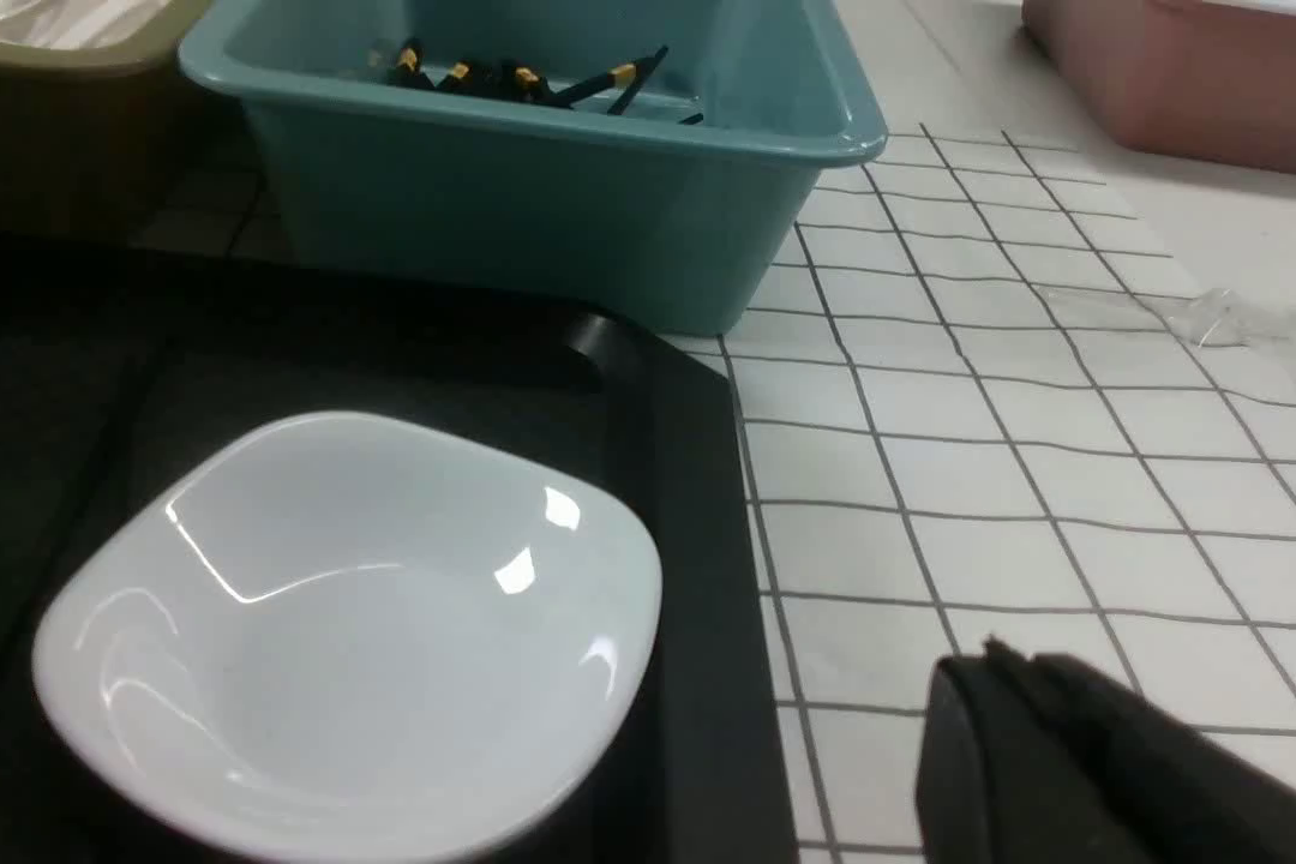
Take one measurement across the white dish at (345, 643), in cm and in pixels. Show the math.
Physical size ≈ 12.7 cm
Edges: (92, 560), (613, 734)
Size in pixels = √((613 - 92)² + (734 - 560)²) = 549 px
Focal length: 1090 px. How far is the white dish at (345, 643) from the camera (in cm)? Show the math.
Distance from the camera = focal length · physical size / size in pixels = 1090 · 12.7 / 549 = 25.2 cm
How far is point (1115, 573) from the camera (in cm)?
34.0
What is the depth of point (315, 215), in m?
0.384
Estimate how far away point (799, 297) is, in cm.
45.9
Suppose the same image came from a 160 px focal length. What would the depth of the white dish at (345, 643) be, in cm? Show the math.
Distance from the camera = focal length · physical size / size in pixels = 160 · 12.7 / 549 = 3.7 cm
